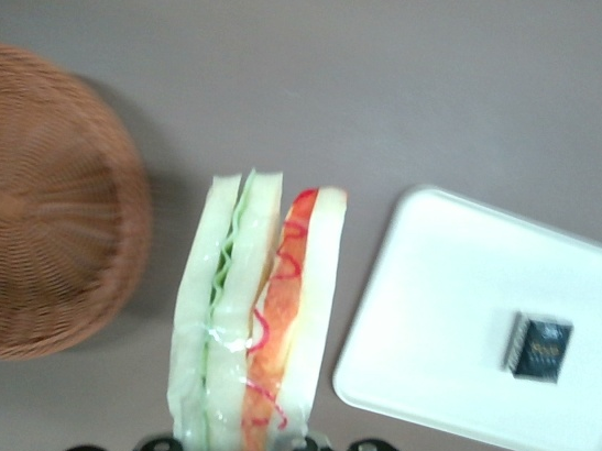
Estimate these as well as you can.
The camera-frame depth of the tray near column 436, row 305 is 48.5 cm.
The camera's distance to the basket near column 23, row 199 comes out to 42.7 cm.
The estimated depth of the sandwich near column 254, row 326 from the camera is 11.3 cm.
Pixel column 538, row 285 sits 49.2 cm from the camera.
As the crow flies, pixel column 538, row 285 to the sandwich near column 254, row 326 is 47.8 cm.
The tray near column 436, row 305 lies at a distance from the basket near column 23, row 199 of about 45.4 cm.
